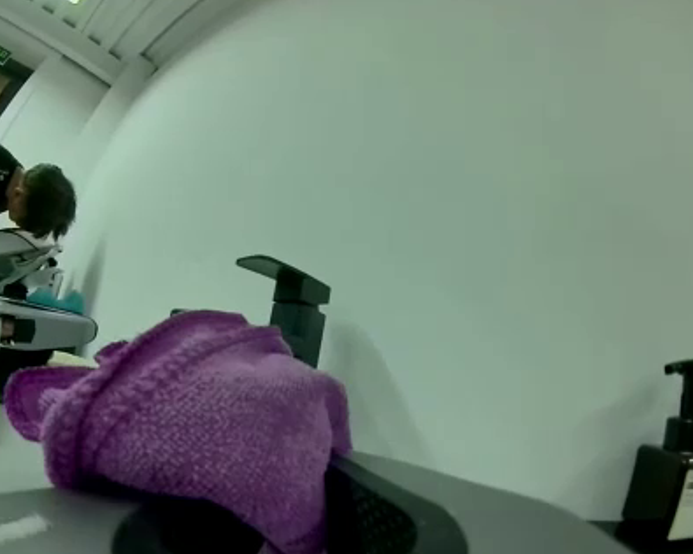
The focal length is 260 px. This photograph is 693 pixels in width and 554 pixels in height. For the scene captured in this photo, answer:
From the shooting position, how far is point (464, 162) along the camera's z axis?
11.58 inches

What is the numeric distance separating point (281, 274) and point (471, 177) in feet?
0.754

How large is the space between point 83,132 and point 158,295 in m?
2.185

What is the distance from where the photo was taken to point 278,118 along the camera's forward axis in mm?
473

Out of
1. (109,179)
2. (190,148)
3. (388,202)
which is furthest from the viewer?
(109,179)

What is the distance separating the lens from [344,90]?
1.396 ft

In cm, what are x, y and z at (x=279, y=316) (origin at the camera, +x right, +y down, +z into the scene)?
(-5.9, 3.5, 22.9)

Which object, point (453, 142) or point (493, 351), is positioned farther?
point (453, 142)

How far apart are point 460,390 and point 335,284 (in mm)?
167

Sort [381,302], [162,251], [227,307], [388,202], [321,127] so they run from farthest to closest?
[162,251] → [321,127] → [227,307] → [388,202] → [381,302]

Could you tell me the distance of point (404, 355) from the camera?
0.809ft

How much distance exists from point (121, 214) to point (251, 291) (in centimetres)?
74.3

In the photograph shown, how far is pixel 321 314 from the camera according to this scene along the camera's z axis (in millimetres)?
250

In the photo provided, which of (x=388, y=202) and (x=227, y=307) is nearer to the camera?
(x=388, y=202)

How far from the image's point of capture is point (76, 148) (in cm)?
129.9

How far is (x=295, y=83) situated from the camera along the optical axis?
50.0 centimetres

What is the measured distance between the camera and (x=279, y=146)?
1.430 ft

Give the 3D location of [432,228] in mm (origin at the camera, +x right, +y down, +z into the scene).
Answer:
(91, -51, 281)

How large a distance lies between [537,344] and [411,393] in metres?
0.120

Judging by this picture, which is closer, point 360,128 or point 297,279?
point 297,279

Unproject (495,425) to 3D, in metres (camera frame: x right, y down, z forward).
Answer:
(0.132, 0.120, 0.195)

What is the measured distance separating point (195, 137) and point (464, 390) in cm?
80.5

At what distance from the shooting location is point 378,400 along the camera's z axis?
23.9cm
